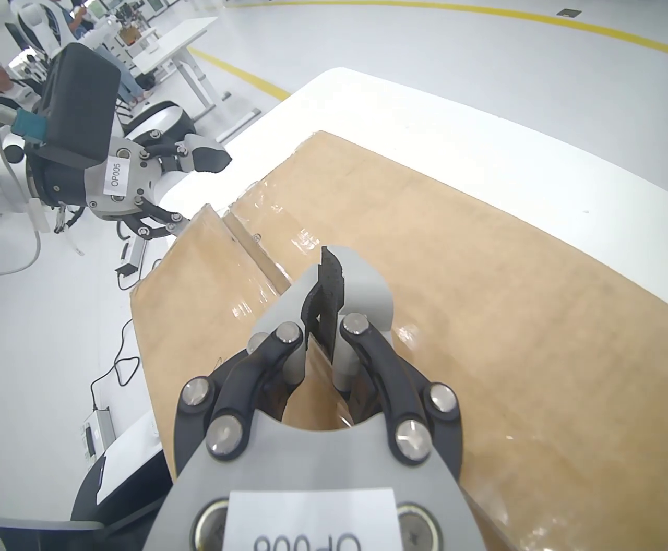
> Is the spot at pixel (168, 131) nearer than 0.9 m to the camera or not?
no
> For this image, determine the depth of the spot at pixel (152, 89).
approx. 3.19 m
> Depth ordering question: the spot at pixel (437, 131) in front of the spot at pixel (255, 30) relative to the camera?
yes
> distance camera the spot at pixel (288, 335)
approx. 0.08 m
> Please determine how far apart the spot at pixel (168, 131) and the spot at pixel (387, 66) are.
approx. 1.62 m
